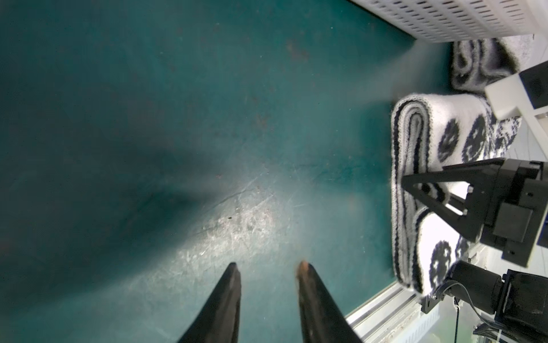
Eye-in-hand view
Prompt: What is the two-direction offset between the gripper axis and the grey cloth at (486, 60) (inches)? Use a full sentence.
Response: The alignment correction needed for the grey cloth at (486, 60) in the gripper's frame is 12.3 inches to the right and 3.7 inches up.

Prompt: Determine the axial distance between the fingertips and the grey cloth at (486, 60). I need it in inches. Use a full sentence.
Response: The fingertips would draw even with the grey cloth at (486, 60) after a forward move of 9.9 inches.

